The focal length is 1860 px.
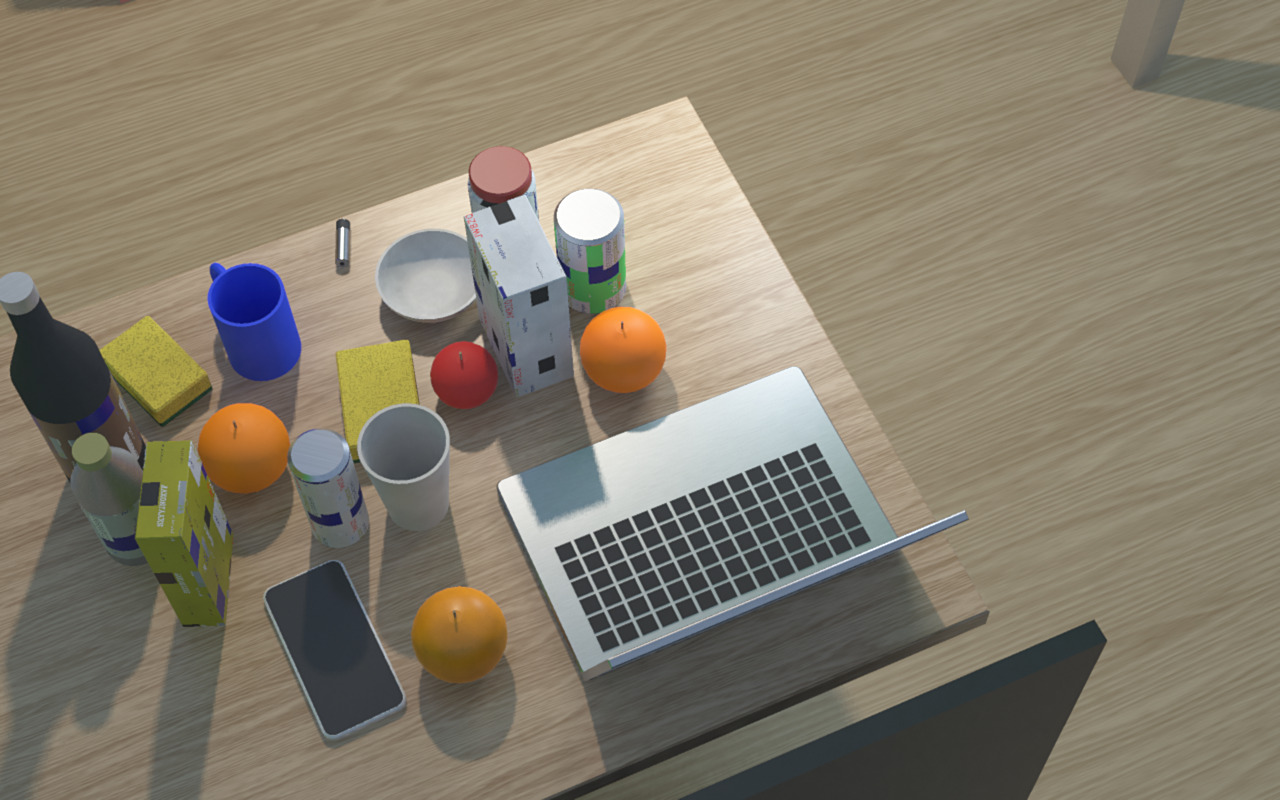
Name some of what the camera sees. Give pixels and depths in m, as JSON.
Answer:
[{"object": "can", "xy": [328, 487], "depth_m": 1.592}, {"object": "phone", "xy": [334, 650], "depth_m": 1.632}]

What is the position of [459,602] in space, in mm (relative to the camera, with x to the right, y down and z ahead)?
(-153, 172, 1582)

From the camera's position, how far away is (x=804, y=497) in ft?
5.576

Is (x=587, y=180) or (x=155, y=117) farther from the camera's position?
(x=155, y=117)

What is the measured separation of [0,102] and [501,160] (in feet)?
4.441

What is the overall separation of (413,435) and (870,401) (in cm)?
101.3

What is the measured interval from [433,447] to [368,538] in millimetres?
106

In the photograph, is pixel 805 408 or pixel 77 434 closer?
pixel 77 434

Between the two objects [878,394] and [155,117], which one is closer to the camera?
[878,394]

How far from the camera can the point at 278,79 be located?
2849 mm

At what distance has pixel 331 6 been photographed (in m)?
2.925

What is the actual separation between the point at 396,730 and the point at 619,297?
47.8cm

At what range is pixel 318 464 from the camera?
1584 millimetres

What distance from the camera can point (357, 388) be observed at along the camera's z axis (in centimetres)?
174.3

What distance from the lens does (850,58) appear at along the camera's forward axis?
2857mm

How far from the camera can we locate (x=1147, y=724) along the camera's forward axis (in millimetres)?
2299

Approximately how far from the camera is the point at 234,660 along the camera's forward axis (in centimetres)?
163.7

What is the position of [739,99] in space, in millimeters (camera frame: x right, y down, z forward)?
(151, -455, 2818)
